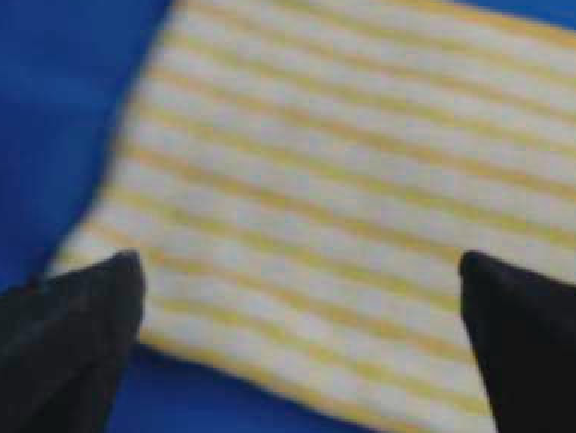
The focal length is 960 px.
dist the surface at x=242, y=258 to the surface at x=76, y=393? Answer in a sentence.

From the surface at x=242, y=258 to the surface at x=76, y=393 it is 5.4 inches.

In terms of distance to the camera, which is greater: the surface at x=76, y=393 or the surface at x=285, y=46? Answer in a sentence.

In this photo, of the surface at x=76, y=393 and the surface at x=285, y=46, the more distant one is the surface at x=285, y=46.

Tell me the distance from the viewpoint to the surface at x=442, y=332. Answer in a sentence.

From where the picture was taken, the surface at x=442, y=332 is about 10.3 inches away.

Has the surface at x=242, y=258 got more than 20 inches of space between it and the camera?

No

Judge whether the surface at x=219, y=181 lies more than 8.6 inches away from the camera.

Yes

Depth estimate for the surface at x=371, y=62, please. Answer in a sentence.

The surface at x=371, y=62 lies at roughly 11.8 inches from the camera.

